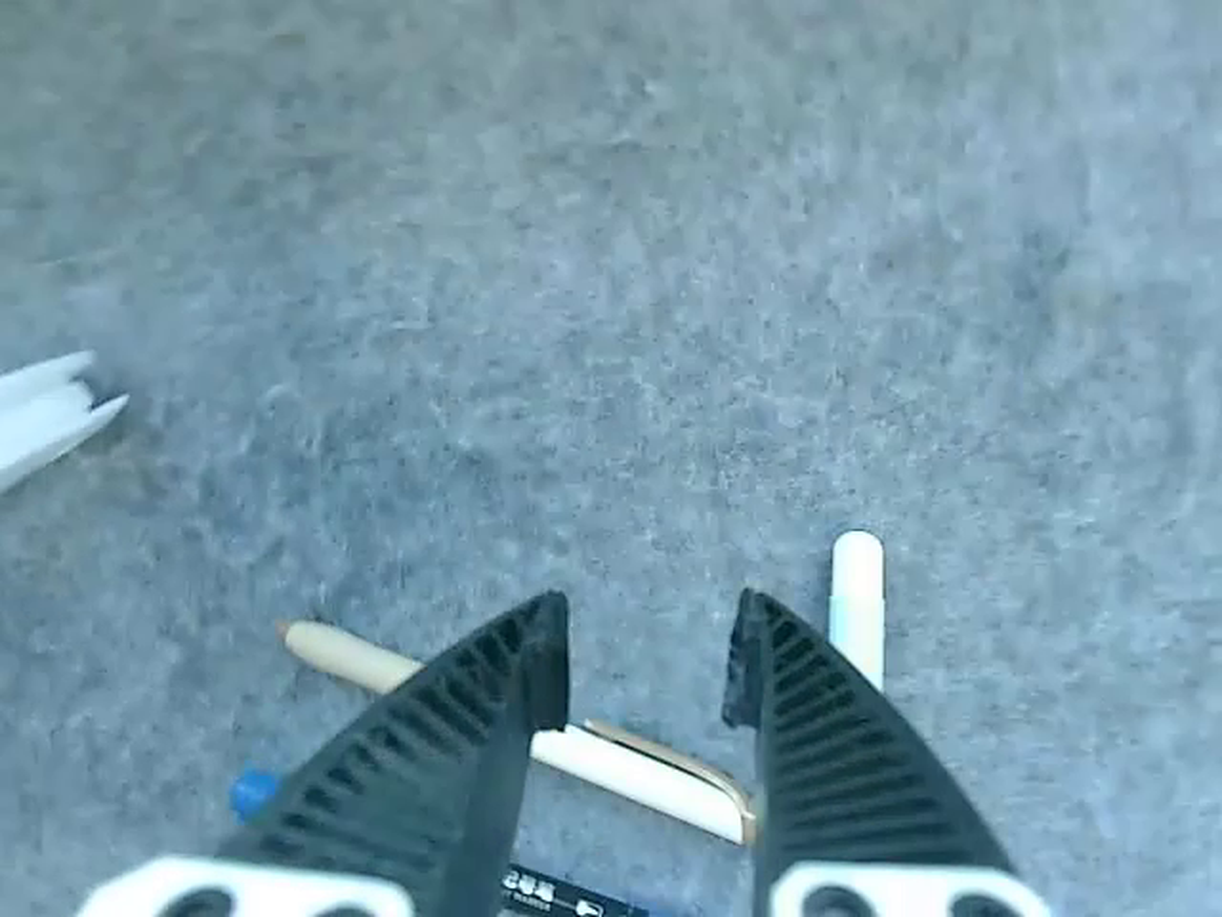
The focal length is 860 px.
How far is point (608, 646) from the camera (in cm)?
21.6
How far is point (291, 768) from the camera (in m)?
0.24
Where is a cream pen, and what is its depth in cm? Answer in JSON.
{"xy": [352, 660], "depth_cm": 22.4}
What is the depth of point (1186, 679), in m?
0.19
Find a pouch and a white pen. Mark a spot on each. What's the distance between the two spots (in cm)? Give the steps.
Pouch: pixel (48, 421), depth ≈ 23.7 cm
White pen: pixel (858, 595), depth ≈ 19.5 cm
Difference across the image ≈ 21.6 cm
Depth difference = 23.7 - 19.5 = 4.2 cm
Distance = sqrt(difference across the image^2 + depth difference^2) = sqrt(21.6^2 + 4.2^2) = 22.0 cm
